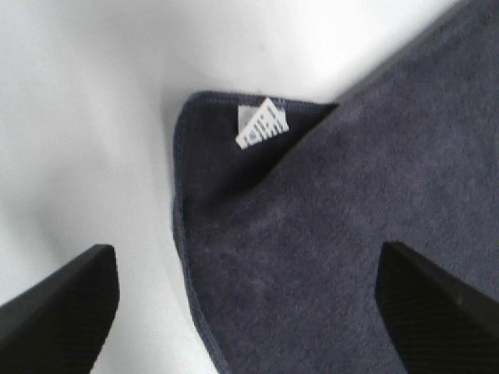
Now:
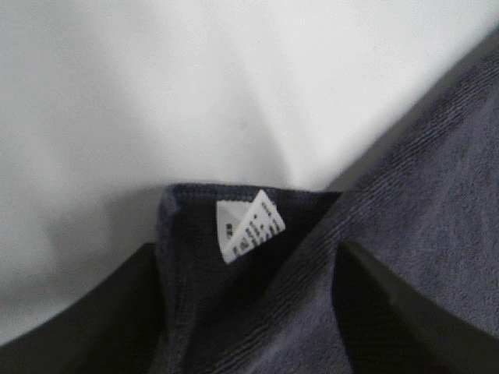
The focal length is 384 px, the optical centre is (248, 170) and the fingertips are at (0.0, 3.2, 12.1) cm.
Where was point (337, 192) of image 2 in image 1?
[337, 103]
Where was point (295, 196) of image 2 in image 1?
[301, 106]
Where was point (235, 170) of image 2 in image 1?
[253, 82]
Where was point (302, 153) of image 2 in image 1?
[309, 72]
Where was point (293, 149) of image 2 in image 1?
[301, 68]
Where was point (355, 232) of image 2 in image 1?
[346, 131]
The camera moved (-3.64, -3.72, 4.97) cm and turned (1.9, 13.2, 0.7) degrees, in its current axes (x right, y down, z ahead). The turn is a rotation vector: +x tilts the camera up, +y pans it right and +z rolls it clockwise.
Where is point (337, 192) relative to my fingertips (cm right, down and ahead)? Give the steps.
Same point in image 1: (337, 103)
Lens distortion: small
Corrected for the turn = (337, 103) rotated by (-1.9, -13.2, -0.7) degrees = (246, 117)
Disparity in x = 246 - 337 = -91 px
Pixels from centre = 246 - 248 = -2 px
Depth = (focal length · move right - pixels from centre · move ahead) / disparity = (384 · (-3.64) - (-2) · 4.97) / (-91) = (-1397.76 - (-9.94)) / (-91) = -1387.82 / (-91) = 15.3 cm
Right of the camera = (x - centre x) · depth / focal length = (337 - 248) · 15.3 / 384 = 3.5 cm
Down from the camera = (y - centre y) · depth / focal length = (192 - 170) · 15.3 / 384 = 0.9 cm
From the fingertips = (right, down, depth) - fingertips = (3.5, 0.9, 15.3) - (0.0, 3.2, 12.1) = (3.5, -2.3, 3.2) cm
Is that point where the fingertips would close? no
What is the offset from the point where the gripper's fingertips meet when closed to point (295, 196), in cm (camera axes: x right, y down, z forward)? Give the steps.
Same point in image 1: (301, 106)
Lens distortion: small
Corrected for the turn = (301, 106) rotated by (-1.9, -13.2, -0.7) degrees = (211, 119)
Disparity in x = 211 - 295 = -84 px
Pixels from centre = 211 - 248 = -37 px
Depth = (focal length · move right - pixels from centre · move ahead) / disparity = (384 · (-3.64) - (-37) · 4.97) / (-84) = (-1397.76 - (-183.89)) / (-84) = -1213.87 / (-84) = 14.5 cm
Right of the camera = (x - centre x) · depth / focal length = (295 - 248) · 14.5 / 384 = 1.8 cm
Down from the camera = (y - centre y) · depth / focal length = (196 - 170) · 14.5 / 384 = 1.0 cm
From the fingertips = (right, down, depth) - fingertips = (1.8, 1.0, 14.5) - (0.0, 3.2, 12.1) = (1.8, -2.2, 2.4) cm
Is that point where the fingertips would close? no
